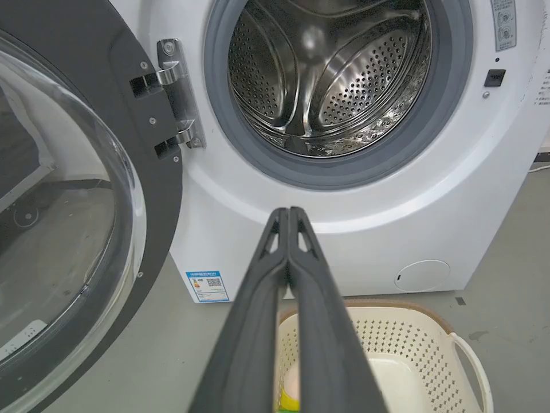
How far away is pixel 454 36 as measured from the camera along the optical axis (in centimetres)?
30.6

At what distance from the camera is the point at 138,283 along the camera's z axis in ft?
1.216

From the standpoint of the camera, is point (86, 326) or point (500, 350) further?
point (500, 350)

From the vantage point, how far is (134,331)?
64.7cm

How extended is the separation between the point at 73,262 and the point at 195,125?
218 millimetres

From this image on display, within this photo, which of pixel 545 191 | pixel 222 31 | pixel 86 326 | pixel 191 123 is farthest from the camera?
pixel 545 191

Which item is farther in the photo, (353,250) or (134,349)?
(134,349)

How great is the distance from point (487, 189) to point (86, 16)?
0.546 meters

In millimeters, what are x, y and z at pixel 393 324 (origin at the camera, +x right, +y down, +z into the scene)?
(209, 210, 485)

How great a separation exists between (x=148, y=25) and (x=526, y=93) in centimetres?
46.9

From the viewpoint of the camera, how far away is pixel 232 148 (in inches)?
16.58

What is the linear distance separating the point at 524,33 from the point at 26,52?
50.2 centimetres

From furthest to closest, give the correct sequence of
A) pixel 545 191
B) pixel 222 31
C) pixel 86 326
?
pixel 545 191 → pixel 222 31 → pixel 86 326

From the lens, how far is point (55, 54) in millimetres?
231

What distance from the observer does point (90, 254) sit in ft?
1.058

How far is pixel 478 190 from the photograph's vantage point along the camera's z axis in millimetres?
421

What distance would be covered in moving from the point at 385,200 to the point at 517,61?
0.838 ft

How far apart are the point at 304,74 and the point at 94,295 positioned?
0.629 meters

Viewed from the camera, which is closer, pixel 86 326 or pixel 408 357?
pixel 86 326

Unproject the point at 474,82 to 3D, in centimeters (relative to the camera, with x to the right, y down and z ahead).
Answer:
(26.0, -16.2, 33.9)

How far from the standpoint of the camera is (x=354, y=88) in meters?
0.692

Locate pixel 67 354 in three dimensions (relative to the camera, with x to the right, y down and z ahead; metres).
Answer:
(-0.182, 0.130, 0.254)

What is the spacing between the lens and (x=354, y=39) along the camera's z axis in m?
0.640
